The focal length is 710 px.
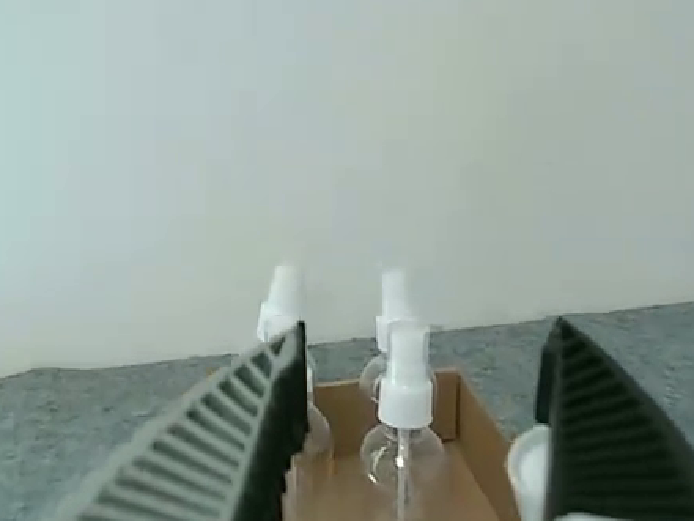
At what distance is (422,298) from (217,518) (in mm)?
549

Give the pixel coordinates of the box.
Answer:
(485,491)

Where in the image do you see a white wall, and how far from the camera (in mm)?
(383, 73), 538 mm

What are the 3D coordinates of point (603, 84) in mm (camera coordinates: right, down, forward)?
(210, -144, 565)

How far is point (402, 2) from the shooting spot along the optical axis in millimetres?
512

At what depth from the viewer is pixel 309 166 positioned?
55.5 centimetres

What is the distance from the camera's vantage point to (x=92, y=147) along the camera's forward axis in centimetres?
51.5

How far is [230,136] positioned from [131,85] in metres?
0.077

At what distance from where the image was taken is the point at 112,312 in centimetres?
58.0

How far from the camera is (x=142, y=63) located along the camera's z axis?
0.497m

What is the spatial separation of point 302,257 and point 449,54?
7.93 inches

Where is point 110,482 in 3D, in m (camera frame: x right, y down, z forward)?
(-0.028, 0.027, 0.089)

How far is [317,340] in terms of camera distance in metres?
0.619

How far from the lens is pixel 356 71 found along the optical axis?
534mm

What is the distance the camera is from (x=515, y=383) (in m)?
0.541

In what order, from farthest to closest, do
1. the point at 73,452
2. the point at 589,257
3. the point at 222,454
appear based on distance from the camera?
the point at 589,257, the point at 73,452, the point at 222,454

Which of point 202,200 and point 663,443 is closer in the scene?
point 663,443

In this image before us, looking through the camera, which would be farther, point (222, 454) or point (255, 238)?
point (255, 238)

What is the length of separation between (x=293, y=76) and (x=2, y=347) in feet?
1.017
